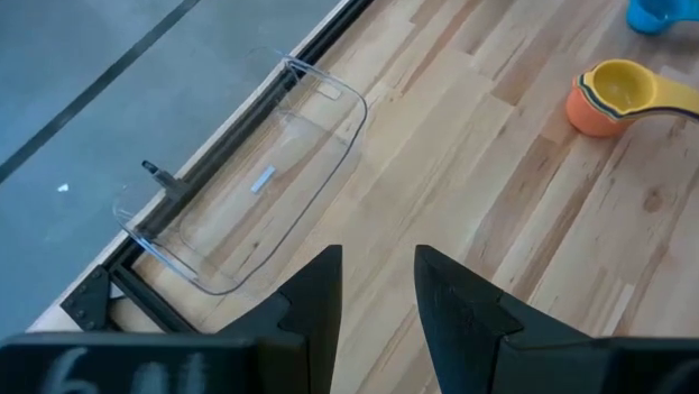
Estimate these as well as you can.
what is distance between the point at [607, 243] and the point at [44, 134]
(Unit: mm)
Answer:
2065 mm
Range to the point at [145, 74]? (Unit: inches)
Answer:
66.3 in
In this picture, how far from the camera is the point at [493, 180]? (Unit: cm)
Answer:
45.8 cm
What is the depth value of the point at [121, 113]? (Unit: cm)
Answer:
161.3 cm
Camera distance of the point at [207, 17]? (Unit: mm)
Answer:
1784 mm
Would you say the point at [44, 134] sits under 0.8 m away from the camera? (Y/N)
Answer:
N
